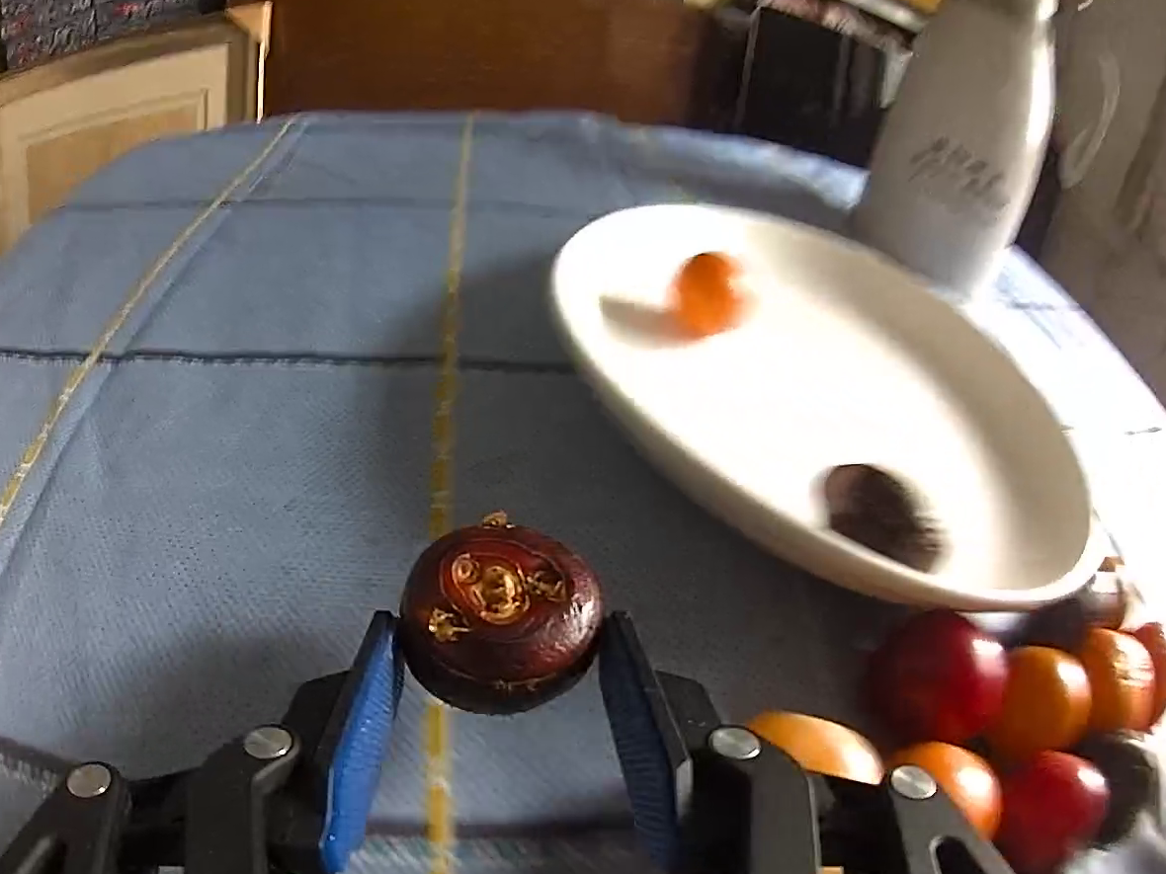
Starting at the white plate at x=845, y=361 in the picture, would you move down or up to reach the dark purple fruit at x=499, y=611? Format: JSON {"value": "down"}
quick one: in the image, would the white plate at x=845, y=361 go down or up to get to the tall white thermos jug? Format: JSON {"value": "up"}
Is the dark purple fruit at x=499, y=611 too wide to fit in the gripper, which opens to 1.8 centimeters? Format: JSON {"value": true}
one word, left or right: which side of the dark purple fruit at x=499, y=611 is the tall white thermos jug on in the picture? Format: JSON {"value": "right"}
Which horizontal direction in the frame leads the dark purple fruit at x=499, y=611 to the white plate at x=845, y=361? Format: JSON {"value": "right"}
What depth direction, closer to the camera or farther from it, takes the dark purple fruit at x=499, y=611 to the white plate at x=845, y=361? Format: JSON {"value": "farther"}
